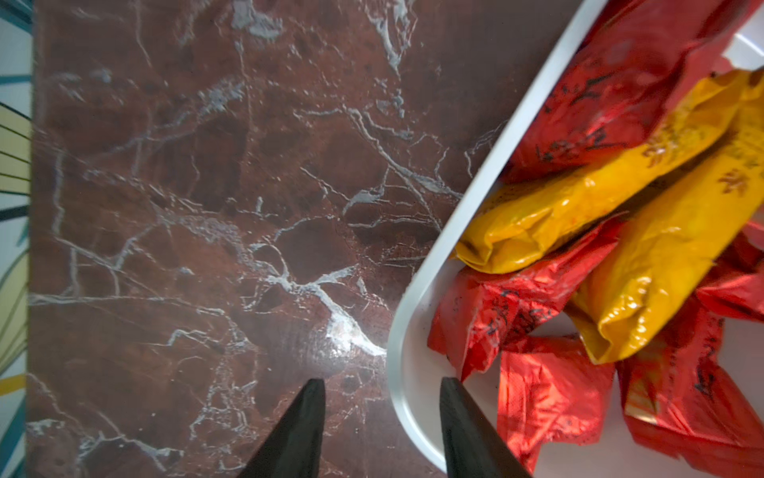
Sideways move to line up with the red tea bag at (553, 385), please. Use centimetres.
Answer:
Should be 6.6 centimetres right.
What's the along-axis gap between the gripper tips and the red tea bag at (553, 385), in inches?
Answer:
It's 0.2 inches.
